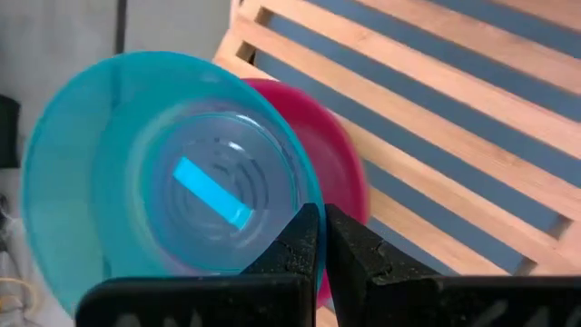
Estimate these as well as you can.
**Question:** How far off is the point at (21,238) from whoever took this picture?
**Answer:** 231.3 cm.

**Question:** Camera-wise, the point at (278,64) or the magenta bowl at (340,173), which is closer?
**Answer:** the magenta bowl at (340,173)

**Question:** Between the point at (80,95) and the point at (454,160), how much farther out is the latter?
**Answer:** 4.5 cm.

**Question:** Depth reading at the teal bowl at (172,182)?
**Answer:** The depth is 15.1 cm.

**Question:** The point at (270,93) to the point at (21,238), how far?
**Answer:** approx 311.0 cm

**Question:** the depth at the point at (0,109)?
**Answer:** Maybe 209.8 cm.

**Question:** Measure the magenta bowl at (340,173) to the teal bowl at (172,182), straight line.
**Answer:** I get 8.5 cm.

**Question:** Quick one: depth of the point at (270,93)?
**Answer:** 15.0 cm, roughly.

